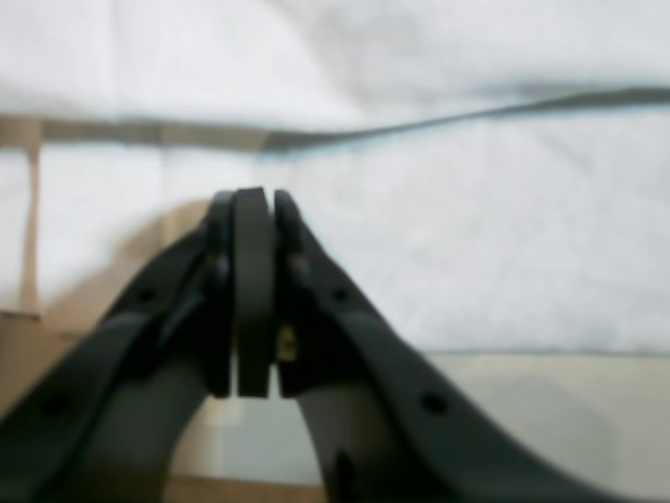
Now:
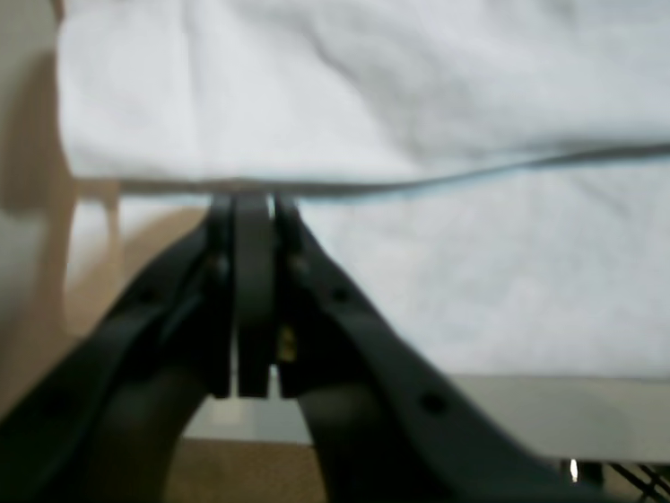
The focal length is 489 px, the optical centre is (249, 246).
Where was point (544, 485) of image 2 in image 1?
on the gripper
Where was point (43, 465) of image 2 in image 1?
on the gripper
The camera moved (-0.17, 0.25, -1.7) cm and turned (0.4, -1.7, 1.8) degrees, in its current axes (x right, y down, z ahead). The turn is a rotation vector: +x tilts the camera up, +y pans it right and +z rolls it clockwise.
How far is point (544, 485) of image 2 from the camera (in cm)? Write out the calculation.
Match in image 1: it moves with the camera, so can't triangulate
Estimated depth ≈ 5.2 cm
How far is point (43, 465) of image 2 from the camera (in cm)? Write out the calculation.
Match in image 1: it moves with the camera, so can't triangulate
Estimated depth ≈ 5.3 cm
